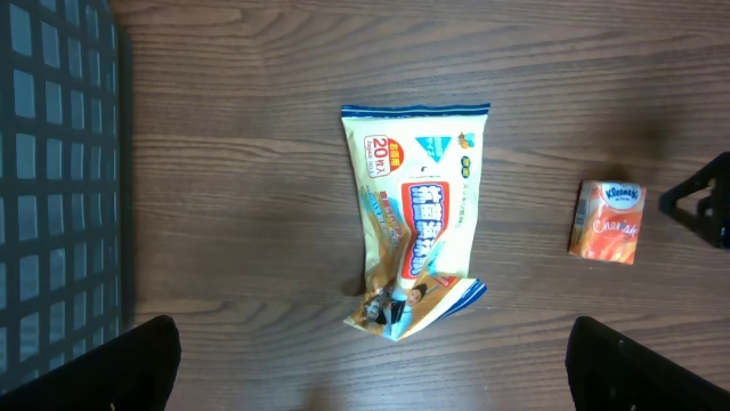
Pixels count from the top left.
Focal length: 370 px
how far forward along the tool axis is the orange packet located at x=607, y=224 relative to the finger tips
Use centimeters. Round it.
Around 23 centimeters

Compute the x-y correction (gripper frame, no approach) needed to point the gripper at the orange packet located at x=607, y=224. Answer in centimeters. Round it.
Right 22 centimeters and down 9 centimeters

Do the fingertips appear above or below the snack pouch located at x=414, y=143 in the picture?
Below

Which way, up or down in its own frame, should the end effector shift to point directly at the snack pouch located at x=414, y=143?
Down

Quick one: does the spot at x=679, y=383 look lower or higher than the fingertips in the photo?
Lower

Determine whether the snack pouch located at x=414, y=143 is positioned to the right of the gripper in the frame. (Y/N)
Y

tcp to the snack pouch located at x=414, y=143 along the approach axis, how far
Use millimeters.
Around 248 millimeters

